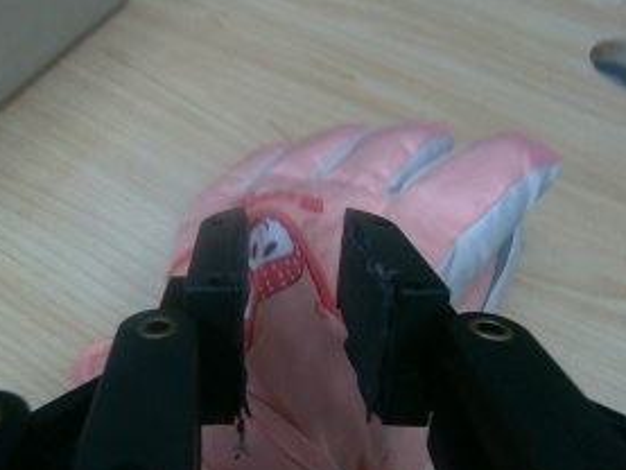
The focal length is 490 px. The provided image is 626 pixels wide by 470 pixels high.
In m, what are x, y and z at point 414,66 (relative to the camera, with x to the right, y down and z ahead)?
(0.061, -0.102, 0.308)

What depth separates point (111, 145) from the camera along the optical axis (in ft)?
0.812

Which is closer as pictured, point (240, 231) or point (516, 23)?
point (240, 231)

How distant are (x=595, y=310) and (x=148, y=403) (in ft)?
0.753

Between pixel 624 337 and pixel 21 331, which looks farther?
pixel 624 337

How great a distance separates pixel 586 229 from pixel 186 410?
0.825 feet

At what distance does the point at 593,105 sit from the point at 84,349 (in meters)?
0.305

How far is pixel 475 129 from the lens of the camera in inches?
11.23

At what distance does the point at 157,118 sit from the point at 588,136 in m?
0.238

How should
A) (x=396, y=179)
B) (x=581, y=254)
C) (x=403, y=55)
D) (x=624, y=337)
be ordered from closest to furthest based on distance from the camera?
(x=396, y=179)
(x=624, y=337)
(x=581, y=254)
(x=403, y=55)

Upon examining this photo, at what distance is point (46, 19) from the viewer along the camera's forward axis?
0.249m

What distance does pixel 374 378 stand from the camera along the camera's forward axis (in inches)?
3.33

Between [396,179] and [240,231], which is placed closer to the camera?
[240,231]

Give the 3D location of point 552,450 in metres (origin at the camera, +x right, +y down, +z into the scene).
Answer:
(0.024, 0.022, 0.053)

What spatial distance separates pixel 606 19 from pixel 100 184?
13.56 inches

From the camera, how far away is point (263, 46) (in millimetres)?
302

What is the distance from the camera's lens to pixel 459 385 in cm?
6.7

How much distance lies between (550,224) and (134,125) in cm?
21.8

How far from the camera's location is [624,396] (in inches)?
8.47

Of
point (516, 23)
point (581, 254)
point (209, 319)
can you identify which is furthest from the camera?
point (516, 23)

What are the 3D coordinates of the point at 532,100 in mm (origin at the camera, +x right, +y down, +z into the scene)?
(126, -78, 303)

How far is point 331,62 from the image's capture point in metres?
0.301

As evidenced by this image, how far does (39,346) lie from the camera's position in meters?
0.189
